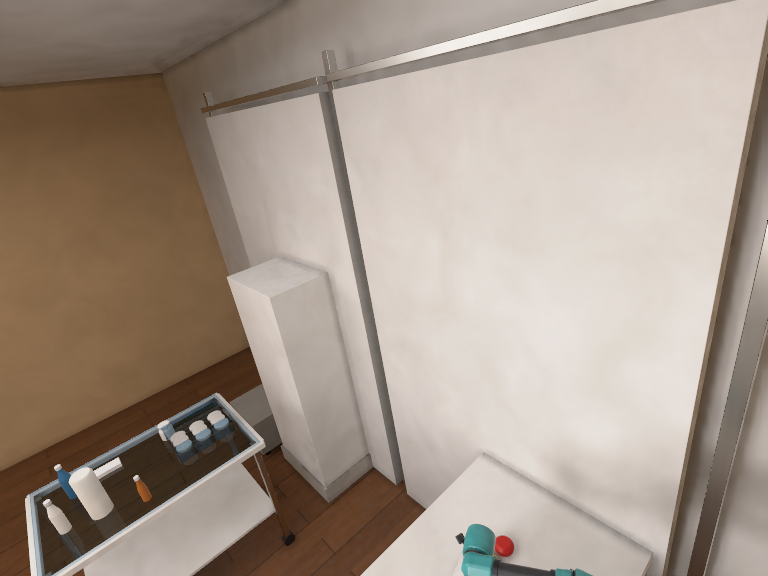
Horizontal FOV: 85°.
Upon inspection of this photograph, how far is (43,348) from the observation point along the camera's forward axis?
3.476 meters

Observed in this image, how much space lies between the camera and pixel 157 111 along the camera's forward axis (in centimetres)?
365.5

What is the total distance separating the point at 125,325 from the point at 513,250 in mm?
3773

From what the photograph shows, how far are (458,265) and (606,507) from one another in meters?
0.998

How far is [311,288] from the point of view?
2265 millimetres

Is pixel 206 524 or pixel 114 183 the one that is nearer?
pixel 206 524

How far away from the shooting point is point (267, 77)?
240.0 cm

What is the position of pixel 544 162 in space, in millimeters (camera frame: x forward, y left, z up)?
(1160, -444, 347)

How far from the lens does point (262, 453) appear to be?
3091mm

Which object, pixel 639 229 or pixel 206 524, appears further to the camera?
pixel 206 524

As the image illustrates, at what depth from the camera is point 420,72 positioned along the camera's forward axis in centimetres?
135.1

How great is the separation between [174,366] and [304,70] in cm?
329.9

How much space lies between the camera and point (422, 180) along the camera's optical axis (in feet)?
5.006

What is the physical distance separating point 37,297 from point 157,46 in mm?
2257

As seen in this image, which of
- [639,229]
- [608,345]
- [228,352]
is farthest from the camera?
[228,352]

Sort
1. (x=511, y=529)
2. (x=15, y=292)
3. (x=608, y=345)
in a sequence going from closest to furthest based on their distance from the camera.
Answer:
(x=608, y=345) → (x=511, y=529) → (x=15, y=292)

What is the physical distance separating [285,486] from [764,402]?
8.656 ft

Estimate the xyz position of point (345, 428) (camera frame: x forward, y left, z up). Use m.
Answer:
(2.664, 0.245, -0.893)

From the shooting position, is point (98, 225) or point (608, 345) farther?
point (98, 225)

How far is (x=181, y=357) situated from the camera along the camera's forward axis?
424.7 cm

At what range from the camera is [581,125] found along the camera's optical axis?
105.2 cm

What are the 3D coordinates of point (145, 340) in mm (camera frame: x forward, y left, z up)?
(3987, 2269, -500)

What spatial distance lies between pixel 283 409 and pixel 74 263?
2315 millimetres
